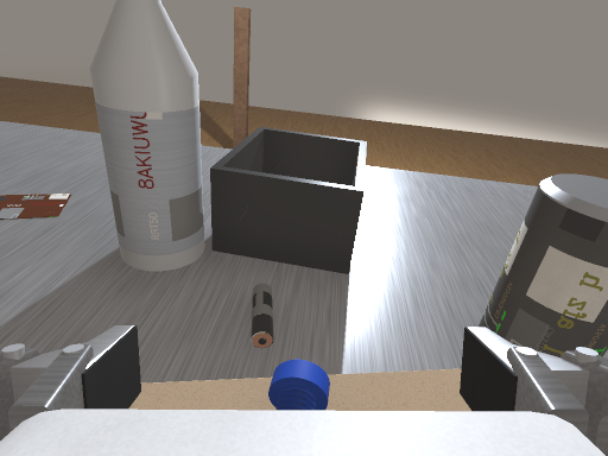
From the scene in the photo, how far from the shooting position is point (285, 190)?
29.3 cm

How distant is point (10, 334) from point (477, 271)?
1.186 ft

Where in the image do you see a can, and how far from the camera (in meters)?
[557, 271], 0.194 meters

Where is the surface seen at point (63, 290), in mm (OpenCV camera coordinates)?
(-173, 45, 268)

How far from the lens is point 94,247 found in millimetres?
318

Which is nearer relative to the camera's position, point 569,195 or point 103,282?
point 569,195

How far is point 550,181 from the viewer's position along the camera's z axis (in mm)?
204

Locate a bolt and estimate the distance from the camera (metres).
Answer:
(299, 386), 0.149 metres

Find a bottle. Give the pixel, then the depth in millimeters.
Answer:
(150,137), 247 millimeters

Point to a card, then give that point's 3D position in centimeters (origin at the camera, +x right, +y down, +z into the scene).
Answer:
[32, 206], at (-26.9, -2.2, 36.9)

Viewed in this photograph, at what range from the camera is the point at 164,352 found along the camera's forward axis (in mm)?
228

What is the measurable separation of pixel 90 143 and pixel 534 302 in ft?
1.925

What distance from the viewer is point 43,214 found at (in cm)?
35.7

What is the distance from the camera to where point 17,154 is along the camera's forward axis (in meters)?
0.483

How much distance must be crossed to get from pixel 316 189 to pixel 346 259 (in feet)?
0.219

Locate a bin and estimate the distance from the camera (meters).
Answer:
(289, 204), 0.298 meters

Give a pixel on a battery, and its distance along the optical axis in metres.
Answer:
(261, 316), 0.244 metres

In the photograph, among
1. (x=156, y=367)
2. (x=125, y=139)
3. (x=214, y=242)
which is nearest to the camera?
(x=156, y=367)

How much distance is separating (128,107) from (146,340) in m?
0.148

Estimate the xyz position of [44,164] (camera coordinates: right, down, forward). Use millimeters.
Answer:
(-324, -79, 465)

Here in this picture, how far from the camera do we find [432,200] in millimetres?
485

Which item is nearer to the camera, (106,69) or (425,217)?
(106,69)

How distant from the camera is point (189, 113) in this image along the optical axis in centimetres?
25.9
